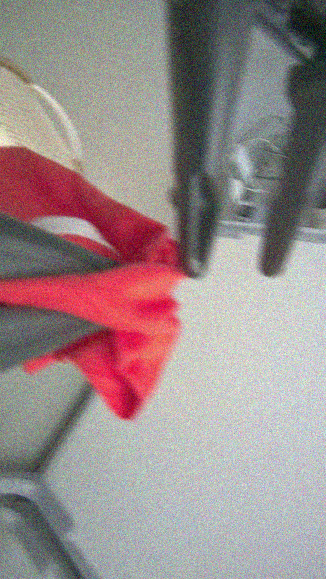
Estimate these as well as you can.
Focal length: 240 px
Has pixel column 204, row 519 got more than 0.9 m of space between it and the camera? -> nope
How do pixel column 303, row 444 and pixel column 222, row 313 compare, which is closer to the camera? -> pixel column 303, row 444
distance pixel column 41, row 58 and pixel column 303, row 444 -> 0.924 m
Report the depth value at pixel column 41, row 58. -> 0.452 m
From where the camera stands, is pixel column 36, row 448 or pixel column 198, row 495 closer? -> pixel column 198, row 495
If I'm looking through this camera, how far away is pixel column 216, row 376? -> 0.599 m
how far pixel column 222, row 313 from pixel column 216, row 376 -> 0.184 m
